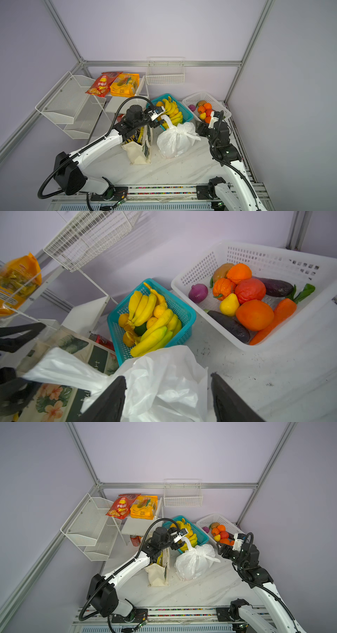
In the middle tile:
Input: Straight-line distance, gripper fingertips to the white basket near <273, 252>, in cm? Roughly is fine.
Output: 43cm
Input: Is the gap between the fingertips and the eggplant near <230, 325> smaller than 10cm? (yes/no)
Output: no
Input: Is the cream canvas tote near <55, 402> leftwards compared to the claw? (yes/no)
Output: yes
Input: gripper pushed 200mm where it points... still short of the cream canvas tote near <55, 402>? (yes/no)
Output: no
